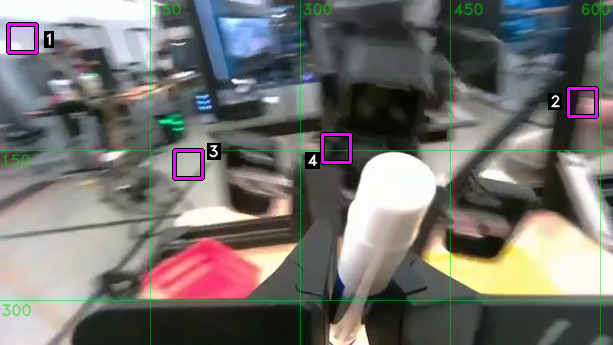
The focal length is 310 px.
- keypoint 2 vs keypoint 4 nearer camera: Keypoint 4.
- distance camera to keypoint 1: 3.56 meters.
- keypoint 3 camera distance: 3.59 meters.
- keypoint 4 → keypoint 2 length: 0.49 meters.
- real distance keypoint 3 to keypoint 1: 2.40 meters.
